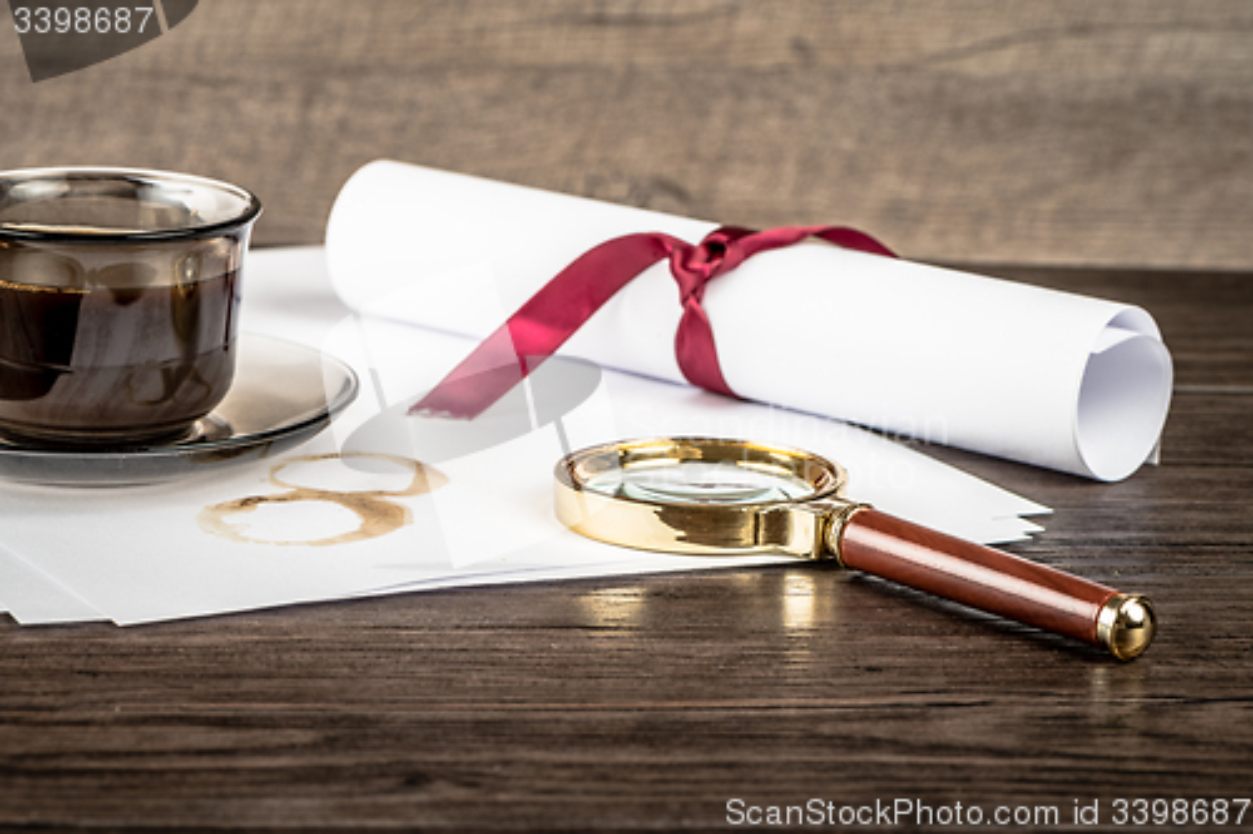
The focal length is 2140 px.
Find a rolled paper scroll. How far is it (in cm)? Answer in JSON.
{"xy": [778, 321], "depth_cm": 64.9}
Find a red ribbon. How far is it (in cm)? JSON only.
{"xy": [600, 286], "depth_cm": 67.6}
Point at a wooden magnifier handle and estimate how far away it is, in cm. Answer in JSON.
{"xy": [993, 582], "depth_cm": 47.7}
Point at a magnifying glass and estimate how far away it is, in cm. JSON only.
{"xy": [820, 529], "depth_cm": 50.2}
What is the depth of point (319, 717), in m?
0.44
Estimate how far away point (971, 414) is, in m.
0.61
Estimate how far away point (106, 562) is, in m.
0.50
